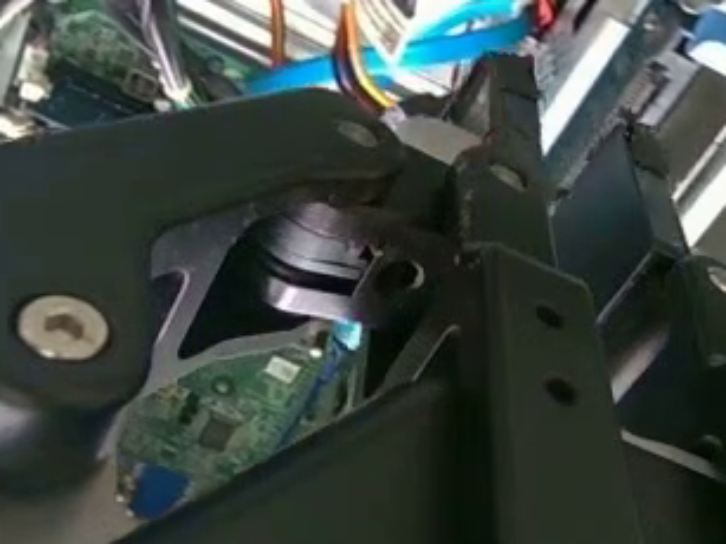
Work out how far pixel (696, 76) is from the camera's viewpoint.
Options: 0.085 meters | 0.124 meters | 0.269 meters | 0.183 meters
0.183 meters
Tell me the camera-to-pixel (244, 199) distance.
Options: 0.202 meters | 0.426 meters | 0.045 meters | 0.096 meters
0.096 meters
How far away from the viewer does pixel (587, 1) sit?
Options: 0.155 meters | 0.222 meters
0.222 meters
